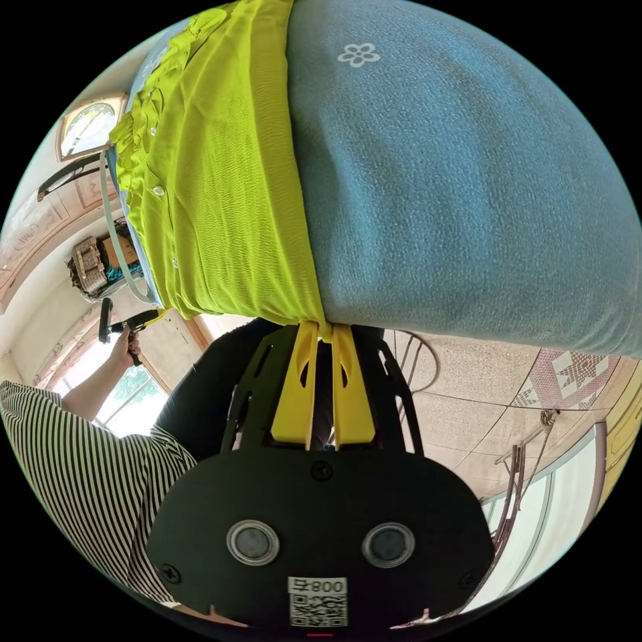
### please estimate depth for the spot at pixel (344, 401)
71 mm

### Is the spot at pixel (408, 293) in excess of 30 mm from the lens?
yes

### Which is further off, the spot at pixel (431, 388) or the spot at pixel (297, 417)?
the spot at pixel (431, 388)

